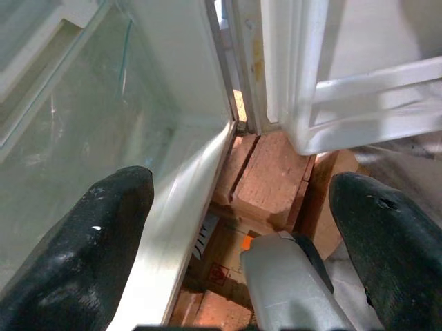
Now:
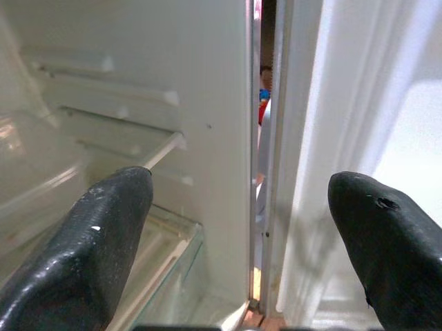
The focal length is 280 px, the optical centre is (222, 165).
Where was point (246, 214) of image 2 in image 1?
out of view
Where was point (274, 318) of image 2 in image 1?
[268, 134]
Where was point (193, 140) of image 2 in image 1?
out of view
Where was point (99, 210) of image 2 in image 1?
on the gripper
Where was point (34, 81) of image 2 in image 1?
out of view
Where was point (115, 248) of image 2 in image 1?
on the gripper
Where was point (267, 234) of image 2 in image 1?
out of view
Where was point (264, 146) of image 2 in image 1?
out of view
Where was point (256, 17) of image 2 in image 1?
out of view
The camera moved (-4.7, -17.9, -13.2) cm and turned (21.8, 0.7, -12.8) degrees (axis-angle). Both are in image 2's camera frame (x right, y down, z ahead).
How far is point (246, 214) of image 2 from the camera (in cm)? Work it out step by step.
Match in image 1: out of view, so can't triangulate
Estimated depth ≈ 40.0 cm
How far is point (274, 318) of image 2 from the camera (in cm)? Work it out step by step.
Match in image 1: (268, 134)
Lens distortion: small
With the camera's turn undone = (268, 134) rotated by (-21.8, -0.7, 12.8) degrees = (260, 253)
Disparity in y = 253 − 318 = -65 px
Pixels from centre = 253 − 165 = 88 px
Depth = (focal length × move down − pixels from centre × move ahead) / disparity = (280 × (-17.9) − 88 × (-13.2)) / (-65) = (-5012 − (-1161.6)) / (-65) = -3850.4 / (-65) = 59.2 cm
